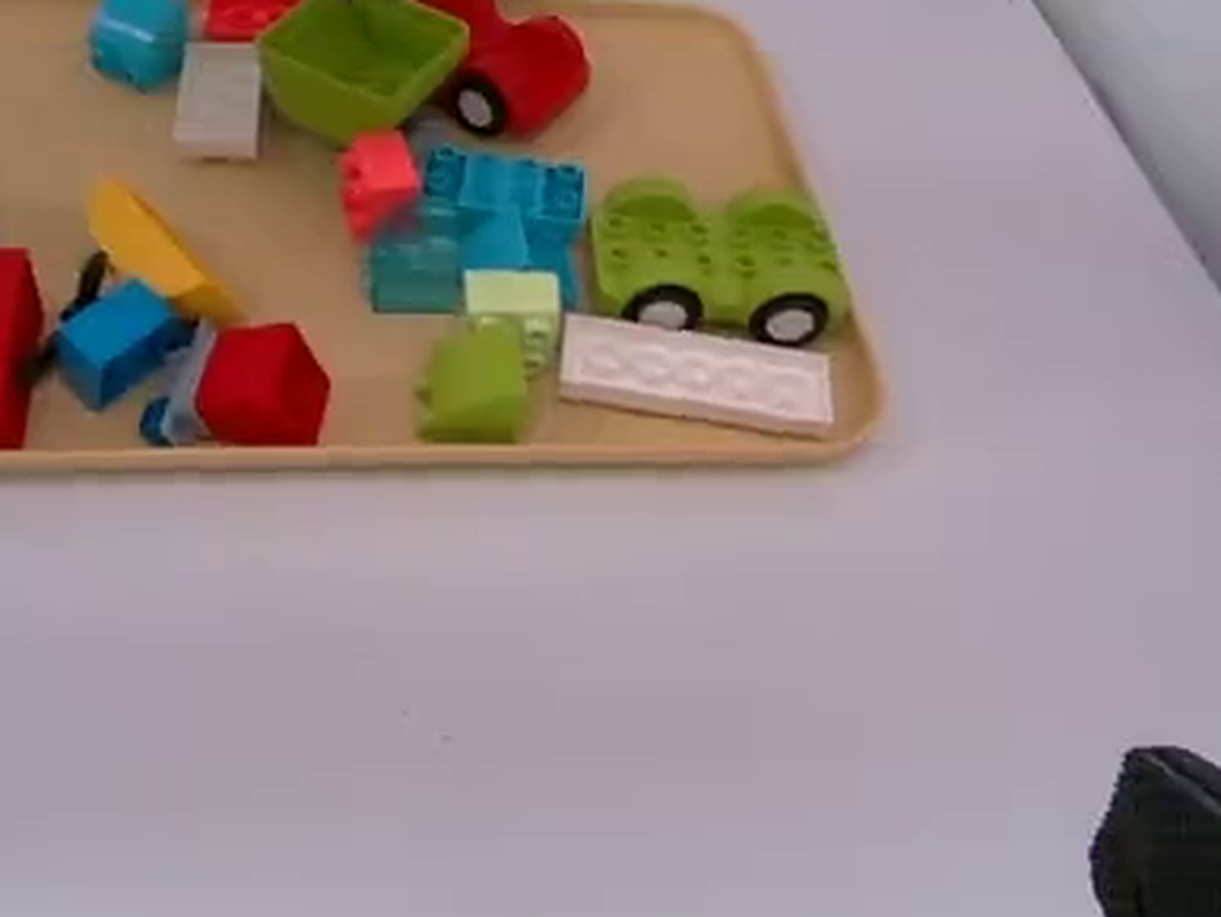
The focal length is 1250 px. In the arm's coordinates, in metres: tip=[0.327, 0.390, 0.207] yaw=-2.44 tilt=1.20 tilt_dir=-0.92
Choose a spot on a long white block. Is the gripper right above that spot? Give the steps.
Long white block: pixel (692, 379)
Going straight down, the gripper lands: below the picture
Error right in the picture ≈ 0.089 m
Error up in the picture ≈ 0.253 m
Picture right, in the arm's axes = (cos(yaw), sin(yaw)) = (cos(-2.44), sin(-2.44)) = (-0.764, -0.645)
Picture up, in the arm's axes = (-sin(yaw), cos(yaw)) = (0.645, -0.764)
Move = error right × picture right + error up × picture up = 0.089 × (-0.764, -0.645) + 0.253 × (0.645, -0.764) = (0.095, -0.251) m
Target = tip + move = (0.327, 0.390) + (0.095, -0.251) = (0.422, 0.139) m
Length of the move = √(0.095² + (-0.251)²) = 0.268 m
Lined up (within 0.02 m)? 0.268 ≥ 0.02, so no
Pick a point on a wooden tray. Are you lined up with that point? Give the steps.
Wooden tray: pixel (597, 448)
Going straight down, the gripper lands: below the picture
Error right in the picture ≈ 0.056 m
Error up in the picture ≈ 0.224 m
Picture right, in the arm's axes = (cos(yaw), sin(yaw)) = (cos(-2.44), sin(-2.44)) = (-0.764, -0.645)
Picture up, in the arm's axes = (-sin(yaw), cos(yaw)) = (0.645, -0.764)
Move = error right × picture right + error up × picture up = 0.056 × (-0.764, -0.645) + 0.224 × (0.645, -0.764) = (0.102, -0.207) m
Target = tip + move = (0.327, 0.390) + (0.102, -0.207) = (0.429, 0.183) m
Length of the move = √(0.102² + (-0.207)²) = 0.231 m
Lined up (within 0.02 m)? 0.231 ≥ 0.02, so no
